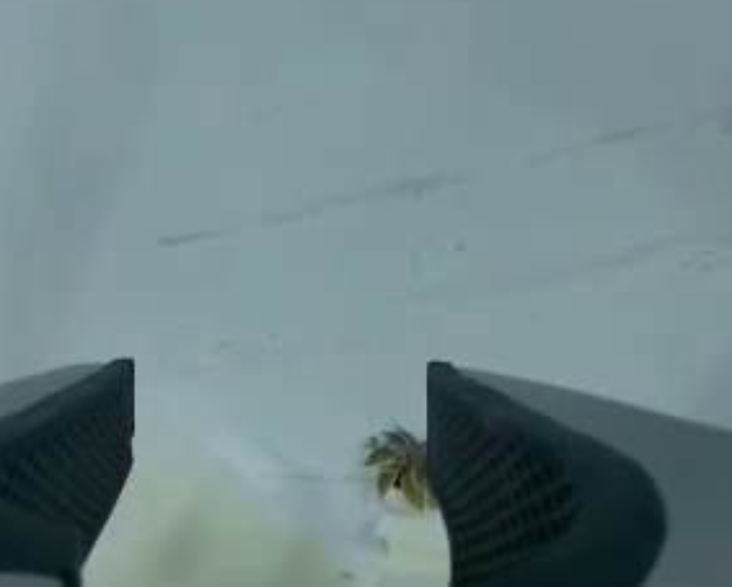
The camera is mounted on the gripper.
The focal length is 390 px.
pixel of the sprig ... (399, 471)
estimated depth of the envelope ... Envelope not found.
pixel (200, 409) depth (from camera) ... 18.5 inches.
